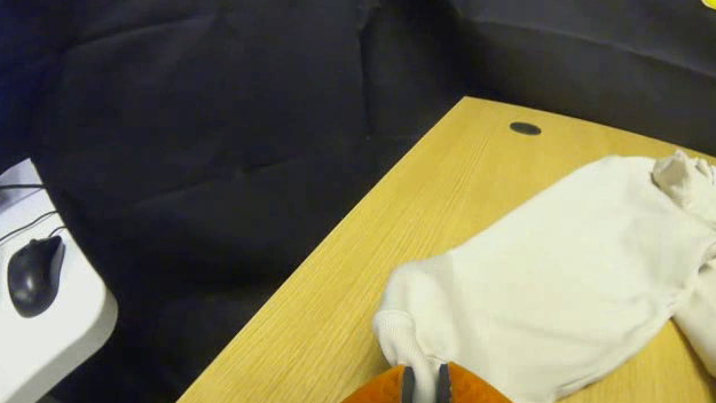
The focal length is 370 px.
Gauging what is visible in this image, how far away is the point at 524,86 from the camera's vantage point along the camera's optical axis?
64.5 centimetres

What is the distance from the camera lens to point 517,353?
17.8 cm

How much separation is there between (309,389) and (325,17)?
716 millimetres

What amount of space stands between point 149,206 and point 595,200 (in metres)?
0.730

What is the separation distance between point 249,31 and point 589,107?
0.670 m

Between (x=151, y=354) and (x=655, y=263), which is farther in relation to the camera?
(x=151, y=354)

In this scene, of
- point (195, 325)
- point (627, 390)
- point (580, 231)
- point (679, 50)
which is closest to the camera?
point (627, 390)

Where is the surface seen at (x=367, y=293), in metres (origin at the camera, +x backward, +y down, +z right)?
(-0.255, 0.075, 0.005)

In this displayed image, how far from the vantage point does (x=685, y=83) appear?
449 mm

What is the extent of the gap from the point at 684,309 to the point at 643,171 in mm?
250

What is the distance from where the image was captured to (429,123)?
31.14 inches

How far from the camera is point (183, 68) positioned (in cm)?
56.6

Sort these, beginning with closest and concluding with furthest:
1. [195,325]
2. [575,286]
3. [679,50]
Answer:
1. [575,286]
2. [679,50]
3. [195,325]

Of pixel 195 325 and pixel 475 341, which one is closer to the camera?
pixel 475 341

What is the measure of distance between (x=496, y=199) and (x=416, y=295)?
0.680 feet

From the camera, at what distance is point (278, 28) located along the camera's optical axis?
2.038 feet

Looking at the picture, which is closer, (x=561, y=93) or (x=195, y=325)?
(x=561, y=93)

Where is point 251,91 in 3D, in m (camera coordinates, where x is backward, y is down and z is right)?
(-0.655, -0.237, -0.211)

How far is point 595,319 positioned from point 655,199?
0.217 meters

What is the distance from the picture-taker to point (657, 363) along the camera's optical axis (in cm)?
16.4

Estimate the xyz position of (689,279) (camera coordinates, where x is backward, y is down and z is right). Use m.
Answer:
(-0.195, 0.070, 0.257)

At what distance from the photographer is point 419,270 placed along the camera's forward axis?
215 millimetres

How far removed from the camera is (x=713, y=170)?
0.377 m
